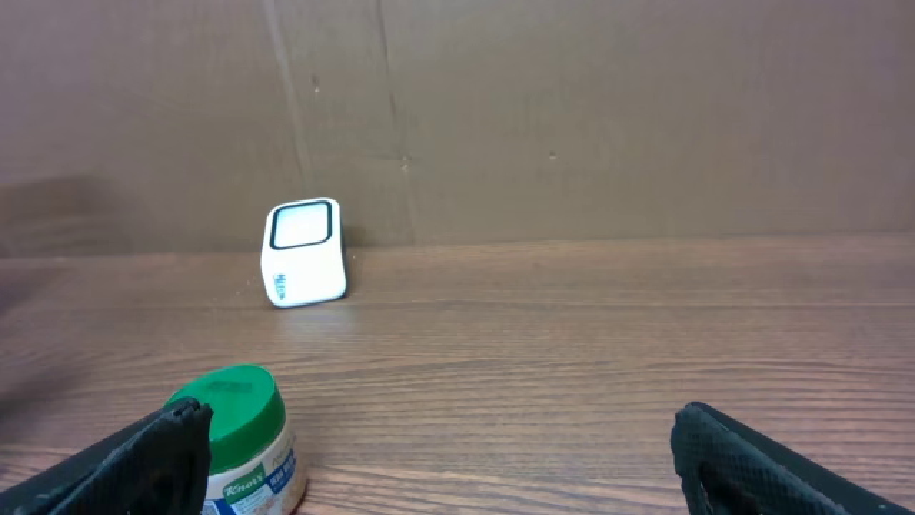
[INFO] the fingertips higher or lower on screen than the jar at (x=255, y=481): higher
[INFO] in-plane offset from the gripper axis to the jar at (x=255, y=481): left: 11.1 centimeters; down: 15.0 centimeters
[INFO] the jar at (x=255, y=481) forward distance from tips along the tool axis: 10.8 centimeters
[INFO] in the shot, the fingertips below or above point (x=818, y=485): above
